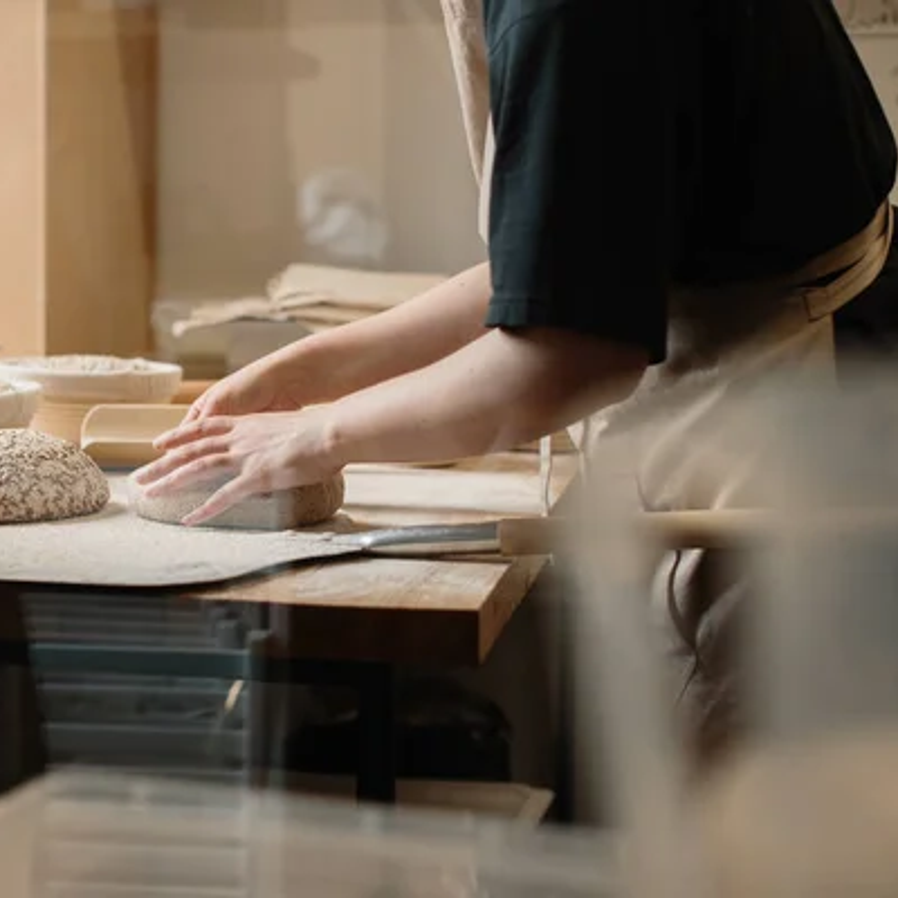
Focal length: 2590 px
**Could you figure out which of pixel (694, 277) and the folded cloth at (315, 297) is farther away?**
The folded cloth at (315, 297) is the more distant one.

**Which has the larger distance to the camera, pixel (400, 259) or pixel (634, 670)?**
Pixel (400, 259) is deeper.

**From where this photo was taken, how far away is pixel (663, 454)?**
I'd estimate 1.93 m.

